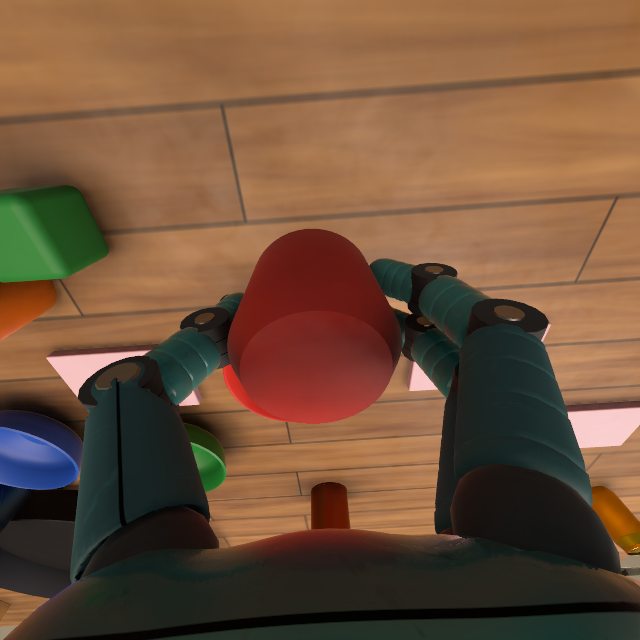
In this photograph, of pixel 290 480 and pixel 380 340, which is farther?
pixel 290 480

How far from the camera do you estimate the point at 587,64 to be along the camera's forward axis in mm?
182

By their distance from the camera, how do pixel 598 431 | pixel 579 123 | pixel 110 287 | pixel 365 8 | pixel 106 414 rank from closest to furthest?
1. pixel 106 414
2. pixel 365 8
3. pixel 579 123
4. pixel 110 287
5. pixel 598 431

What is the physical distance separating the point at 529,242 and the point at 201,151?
0.290 metres

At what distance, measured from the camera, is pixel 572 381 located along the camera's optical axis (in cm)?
34.8

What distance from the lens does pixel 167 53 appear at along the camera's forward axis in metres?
0.173

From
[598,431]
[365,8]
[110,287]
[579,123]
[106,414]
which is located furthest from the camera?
[598,431]

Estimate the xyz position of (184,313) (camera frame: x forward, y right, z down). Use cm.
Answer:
(27.8, -14.0, -0.7)

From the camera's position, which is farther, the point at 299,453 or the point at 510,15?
the point at 299,453

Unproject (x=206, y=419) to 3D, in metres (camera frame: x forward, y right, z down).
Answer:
(0.369, -0.155, 0.136)

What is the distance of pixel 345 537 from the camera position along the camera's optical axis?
3.4 centimetres

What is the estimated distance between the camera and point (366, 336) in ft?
0.256

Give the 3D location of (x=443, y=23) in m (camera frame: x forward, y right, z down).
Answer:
(0.170, 0.078, -0.186)

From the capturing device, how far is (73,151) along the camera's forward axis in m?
0.200

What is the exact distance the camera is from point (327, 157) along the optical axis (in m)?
0.207

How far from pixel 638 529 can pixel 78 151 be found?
34.33 inches

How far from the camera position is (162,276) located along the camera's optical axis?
0.838 ft

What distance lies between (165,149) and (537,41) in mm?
263

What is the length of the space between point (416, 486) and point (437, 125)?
53.3cm

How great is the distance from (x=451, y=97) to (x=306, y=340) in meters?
0.219

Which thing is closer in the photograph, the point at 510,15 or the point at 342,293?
the point at 342,293

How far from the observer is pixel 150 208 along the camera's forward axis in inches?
8.78

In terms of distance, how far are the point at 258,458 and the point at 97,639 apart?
444 mm
